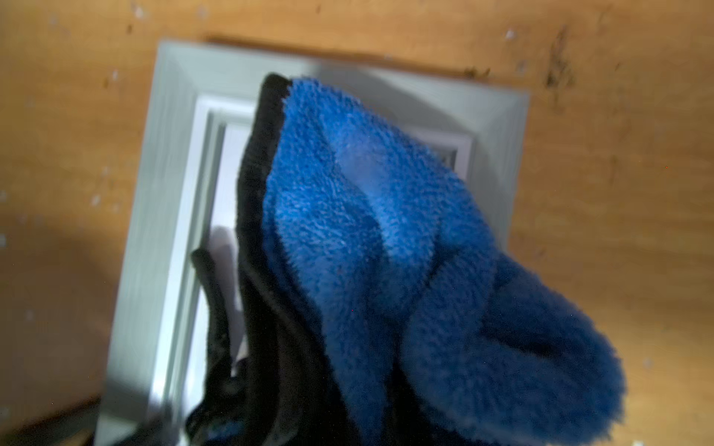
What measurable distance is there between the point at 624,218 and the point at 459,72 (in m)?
0.091

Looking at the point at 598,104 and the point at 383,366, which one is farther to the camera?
the point at 598,104

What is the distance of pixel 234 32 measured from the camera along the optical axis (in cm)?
11.7

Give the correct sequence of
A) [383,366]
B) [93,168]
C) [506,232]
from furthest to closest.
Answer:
[93,168] → [506,232] → [383,366]

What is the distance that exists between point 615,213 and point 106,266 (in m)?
0.232

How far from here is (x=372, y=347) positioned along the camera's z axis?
6.1 cm

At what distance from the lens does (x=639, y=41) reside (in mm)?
106

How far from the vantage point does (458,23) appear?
4.36 inches

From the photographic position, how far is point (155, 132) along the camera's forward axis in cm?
10.3

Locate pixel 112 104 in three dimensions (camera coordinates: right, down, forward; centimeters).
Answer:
(-11.9, -5.3, 12.2)

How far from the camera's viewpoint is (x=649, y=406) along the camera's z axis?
103mm

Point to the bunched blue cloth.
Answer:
[367, 231]

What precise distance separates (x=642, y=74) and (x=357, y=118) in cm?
12.8

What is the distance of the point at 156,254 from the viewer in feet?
0.340

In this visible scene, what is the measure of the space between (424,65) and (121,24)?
0.147 metres

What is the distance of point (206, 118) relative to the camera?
103mm

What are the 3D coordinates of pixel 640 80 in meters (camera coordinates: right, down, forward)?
(0.121, -0.056, 0.106)

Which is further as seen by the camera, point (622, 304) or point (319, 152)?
point (622, 304)
